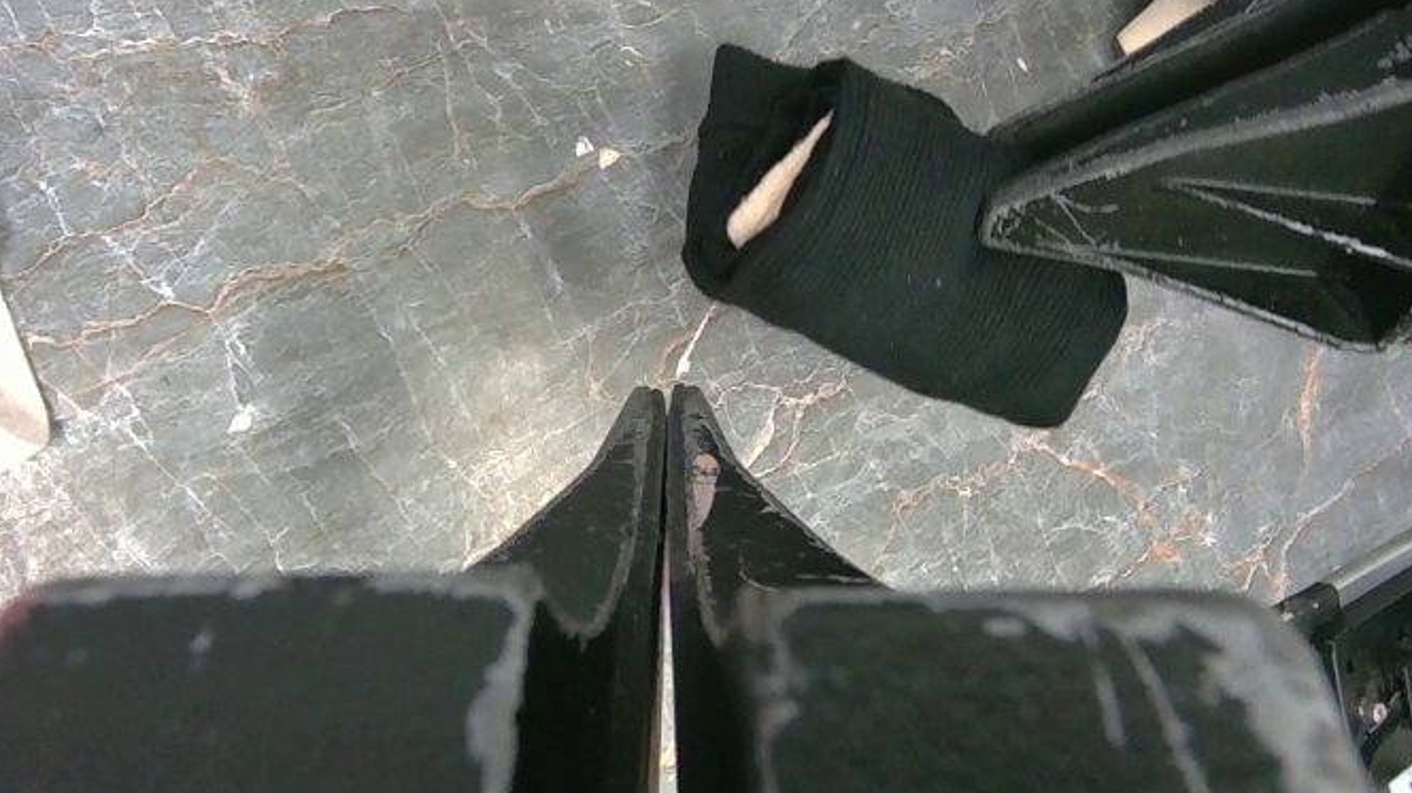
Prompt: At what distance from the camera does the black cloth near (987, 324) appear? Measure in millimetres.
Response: 198 mm

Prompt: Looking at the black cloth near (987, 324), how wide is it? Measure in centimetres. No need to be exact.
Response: 6 cm

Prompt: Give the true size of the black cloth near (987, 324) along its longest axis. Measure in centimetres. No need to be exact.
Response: 10 cm

